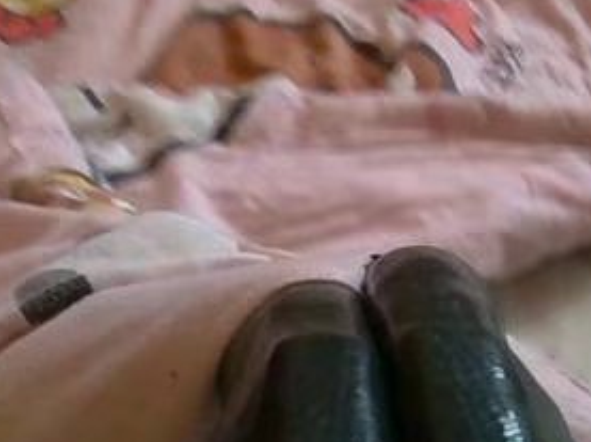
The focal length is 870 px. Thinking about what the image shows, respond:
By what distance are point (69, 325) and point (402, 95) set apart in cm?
38.2

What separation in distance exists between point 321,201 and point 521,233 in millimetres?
95

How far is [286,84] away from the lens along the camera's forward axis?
50.3 cm

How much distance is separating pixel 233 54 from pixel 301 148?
0.114 metres

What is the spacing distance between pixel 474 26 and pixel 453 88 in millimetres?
94

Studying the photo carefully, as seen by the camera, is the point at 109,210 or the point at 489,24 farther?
the point at 489,24

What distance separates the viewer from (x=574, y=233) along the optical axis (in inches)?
16.20

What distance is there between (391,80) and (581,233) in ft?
0.500

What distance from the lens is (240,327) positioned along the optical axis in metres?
0.088

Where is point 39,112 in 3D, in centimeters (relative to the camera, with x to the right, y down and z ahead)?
(-12.9, -5.4, 43.9)

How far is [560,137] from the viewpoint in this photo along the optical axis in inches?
17.81

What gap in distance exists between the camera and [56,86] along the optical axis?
48.3 centimetres

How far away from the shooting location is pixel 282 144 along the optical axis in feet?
1.466

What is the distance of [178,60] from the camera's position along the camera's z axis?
522 mm

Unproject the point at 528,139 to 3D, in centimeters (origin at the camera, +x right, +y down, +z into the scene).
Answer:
(12.4, -4.3, 45.2)

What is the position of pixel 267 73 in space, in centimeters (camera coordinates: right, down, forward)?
(-1.7, -8.8, 51.6)

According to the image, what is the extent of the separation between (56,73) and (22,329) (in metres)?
0.410

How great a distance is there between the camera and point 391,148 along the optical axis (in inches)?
17.41

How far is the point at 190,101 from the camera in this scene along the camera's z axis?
0.470 m

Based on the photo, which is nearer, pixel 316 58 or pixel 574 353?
pixel 574 353
